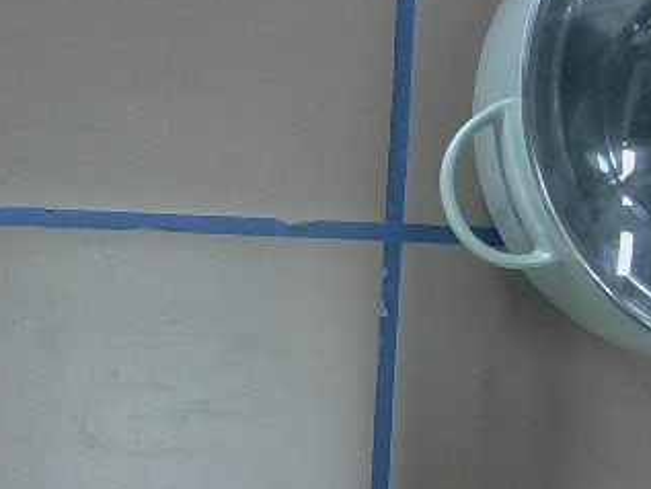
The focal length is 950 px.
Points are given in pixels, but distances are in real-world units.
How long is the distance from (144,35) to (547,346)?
27.5cm

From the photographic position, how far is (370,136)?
0.520 metres

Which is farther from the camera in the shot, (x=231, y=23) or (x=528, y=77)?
(x=231, y=23)

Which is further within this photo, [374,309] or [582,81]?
[374,309]

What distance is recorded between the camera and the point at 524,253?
433 millimetres

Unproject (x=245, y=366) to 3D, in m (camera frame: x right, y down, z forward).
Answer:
(-0.044, 0.067, 0.514)

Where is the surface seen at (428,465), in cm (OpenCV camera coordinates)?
(5.6, 12.0, 51.1)

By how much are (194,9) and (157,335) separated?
0.581 ft

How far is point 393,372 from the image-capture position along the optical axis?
51.4cm

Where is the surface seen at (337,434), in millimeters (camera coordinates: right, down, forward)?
(7, 104, 512)

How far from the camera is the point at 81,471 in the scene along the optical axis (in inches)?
20.13

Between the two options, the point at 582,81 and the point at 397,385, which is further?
the point at 397,385

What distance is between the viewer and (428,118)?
52.1 cm

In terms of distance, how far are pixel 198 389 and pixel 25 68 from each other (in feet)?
0.645

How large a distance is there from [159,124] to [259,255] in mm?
89

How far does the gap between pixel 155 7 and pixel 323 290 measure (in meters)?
0.177

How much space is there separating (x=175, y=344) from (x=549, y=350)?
20.4 centimetres

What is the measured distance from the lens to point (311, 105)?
1.710 ft

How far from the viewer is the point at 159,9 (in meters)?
0.524

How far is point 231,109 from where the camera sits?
521 millimetres

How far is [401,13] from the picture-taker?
0.523 metres
